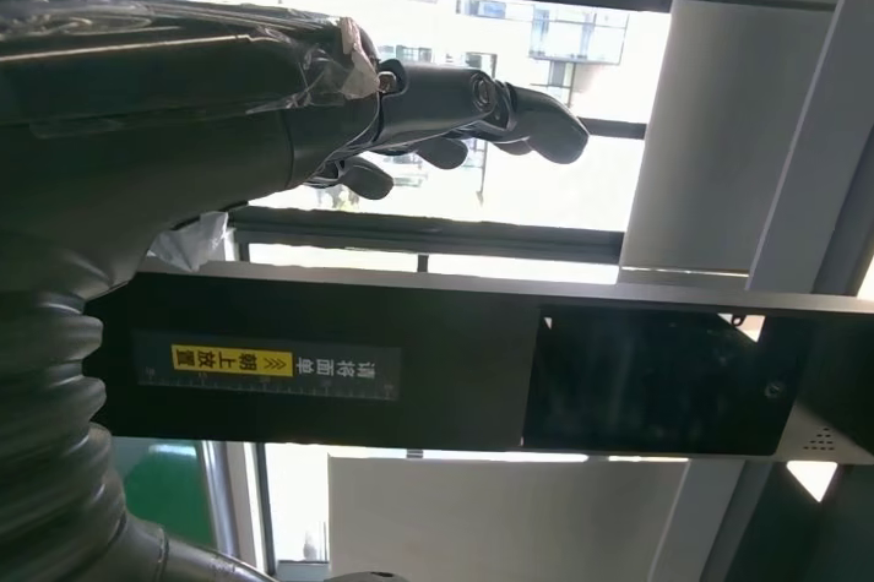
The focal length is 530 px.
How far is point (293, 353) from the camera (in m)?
0.41
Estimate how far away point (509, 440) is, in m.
0.45
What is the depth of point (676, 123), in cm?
238.3
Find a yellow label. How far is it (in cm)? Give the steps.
Position in the image: (254, 362)
Edges: (172, 357), (292, 364)
Size in pixels = √((292 − 172)² + (364 − 357)²) = 120 px
Actual size ≈ 9.3 cm
Depth = focal length × actual size ÷ size in pixels = 530 × 9.3 ÷ 120 = 41.1 cm
